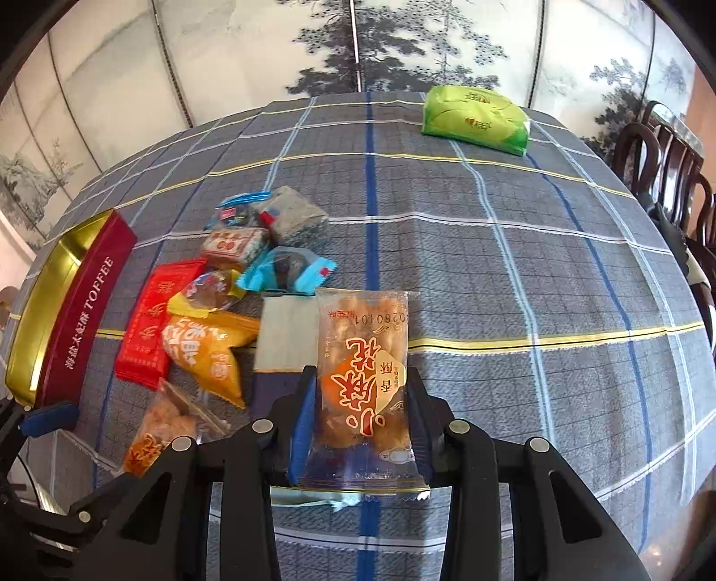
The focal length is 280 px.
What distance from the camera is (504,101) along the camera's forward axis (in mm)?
246

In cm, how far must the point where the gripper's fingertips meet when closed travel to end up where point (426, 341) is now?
4.7

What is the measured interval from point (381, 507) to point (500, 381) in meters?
0.094

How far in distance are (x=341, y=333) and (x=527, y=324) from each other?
0.399 feet

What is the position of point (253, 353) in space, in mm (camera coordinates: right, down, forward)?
(-63, 31, 155)

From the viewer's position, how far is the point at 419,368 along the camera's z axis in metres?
0.145

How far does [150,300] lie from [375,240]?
7.20 inches

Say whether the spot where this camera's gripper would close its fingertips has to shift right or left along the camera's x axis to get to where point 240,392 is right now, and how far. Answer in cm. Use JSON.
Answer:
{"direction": "left", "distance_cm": 6.2}

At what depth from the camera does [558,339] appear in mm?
146

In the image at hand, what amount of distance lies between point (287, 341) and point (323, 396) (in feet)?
0.151

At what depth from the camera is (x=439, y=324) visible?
0.158 meters

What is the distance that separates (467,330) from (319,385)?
0.312ft

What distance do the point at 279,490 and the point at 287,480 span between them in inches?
2.30

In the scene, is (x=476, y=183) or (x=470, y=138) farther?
(x=470, y=138)

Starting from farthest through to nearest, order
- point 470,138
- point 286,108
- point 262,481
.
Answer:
1. point 286,108
2. point 470,138
3. point 262,481

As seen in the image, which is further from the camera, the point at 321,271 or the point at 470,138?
the point at 470,138

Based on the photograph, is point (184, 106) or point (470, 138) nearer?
point (470, 138)

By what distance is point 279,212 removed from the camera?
0.185 meters

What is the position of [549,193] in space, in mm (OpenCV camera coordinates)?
(203, -116, 224)

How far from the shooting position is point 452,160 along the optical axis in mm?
257

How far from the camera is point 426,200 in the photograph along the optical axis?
0.220 metres

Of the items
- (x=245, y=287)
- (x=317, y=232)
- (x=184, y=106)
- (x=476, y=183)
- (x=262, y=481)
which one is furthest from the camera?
(x=184, y=106)

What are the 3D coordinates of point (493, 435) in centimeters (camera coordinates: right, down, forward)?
(7.2, 7.1, 12.2)

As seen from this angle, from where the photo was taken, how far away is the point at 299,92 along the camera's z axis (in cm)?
52.2

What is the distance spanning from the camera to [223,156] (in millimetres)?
310

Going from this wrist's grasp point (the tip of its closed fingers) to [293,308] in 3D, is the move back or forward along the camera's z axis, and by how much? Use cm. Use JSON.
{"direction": "forward", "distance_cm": 2.5}

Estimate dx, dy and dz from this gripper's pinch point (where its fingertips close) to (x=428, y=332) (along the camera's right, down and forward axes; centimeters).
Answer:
(3.9, -1.9, 2.7)
